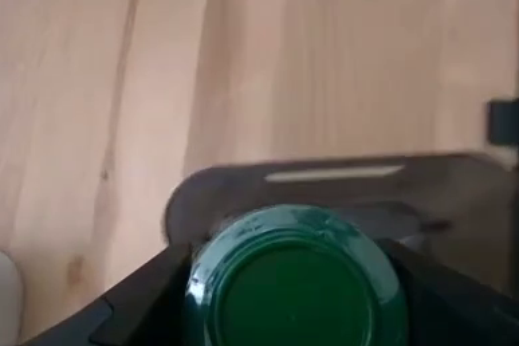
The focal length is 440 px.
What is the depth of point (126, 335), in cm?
6.2
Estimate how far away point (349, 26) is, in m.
0.25
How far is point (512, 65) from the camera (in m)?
0.25
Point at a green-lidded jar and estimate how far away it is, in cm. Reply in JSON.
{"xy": [297, 303], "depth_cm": 8.2}
